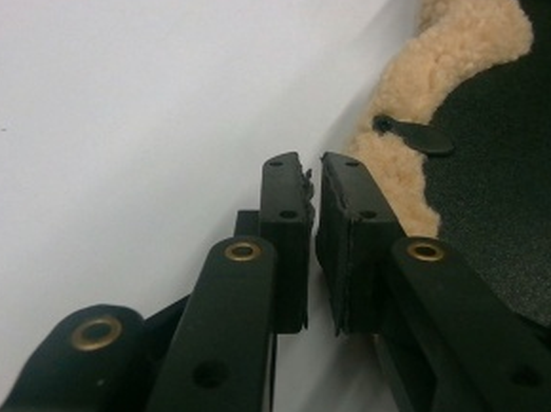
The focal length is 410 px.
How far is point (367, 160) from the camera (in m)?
0.118
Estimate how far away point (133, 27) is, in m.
0.165
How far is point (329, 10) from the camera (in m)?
0.169
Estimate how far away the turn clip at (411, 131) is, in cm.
12.2
